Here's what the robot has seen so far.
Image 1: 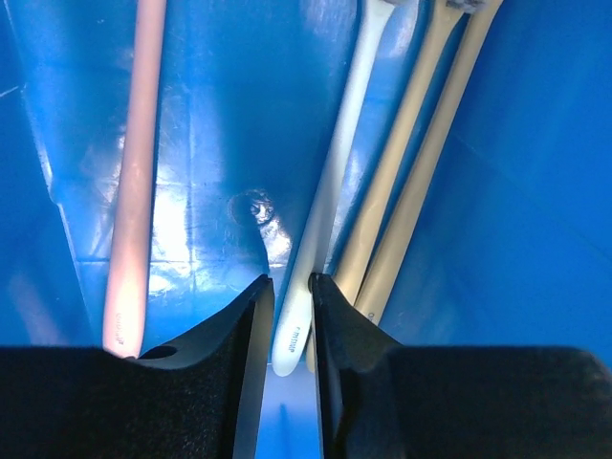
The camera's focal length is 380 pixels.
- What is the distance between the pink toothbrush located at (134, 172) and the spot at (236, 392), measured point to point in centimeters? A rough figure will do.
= 7
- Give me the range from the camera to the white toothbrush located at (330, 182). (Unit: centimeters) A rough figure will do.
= 12
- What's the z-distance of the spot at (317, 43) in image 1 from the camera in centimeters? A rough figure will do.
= 10
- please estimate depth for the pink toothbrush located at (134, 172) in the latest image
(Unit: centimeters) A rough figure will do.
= 11
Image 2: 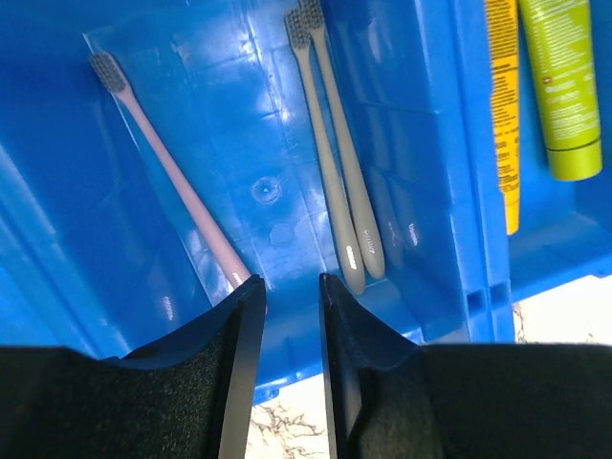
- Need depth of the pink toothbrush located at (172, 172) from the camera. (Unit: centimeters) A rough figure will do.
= 22
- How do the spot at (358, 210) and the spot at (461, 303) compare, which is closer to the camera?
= spot at (461, 303)
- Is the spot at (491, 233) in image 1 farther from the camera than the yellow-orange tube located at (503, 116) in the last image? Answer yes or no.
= No.
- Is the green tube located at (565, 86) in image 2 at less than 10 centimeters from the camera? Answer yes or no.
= No.
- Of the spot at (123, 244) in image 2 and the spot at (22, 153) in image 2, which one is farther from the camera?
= spot at (123, 244) in image 2
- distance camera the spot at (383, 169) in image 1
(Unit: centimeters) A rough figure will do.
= 12
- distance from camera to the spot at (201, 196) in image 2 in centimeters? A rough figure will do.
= 23
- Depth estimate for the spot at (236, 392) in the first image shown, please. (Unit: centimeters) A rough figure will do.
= 8
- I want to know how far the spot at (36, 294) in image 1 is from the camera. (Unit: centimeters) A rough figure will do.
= 11
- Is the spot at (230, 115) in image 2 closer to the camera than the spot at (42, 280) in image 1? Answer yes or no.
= No.
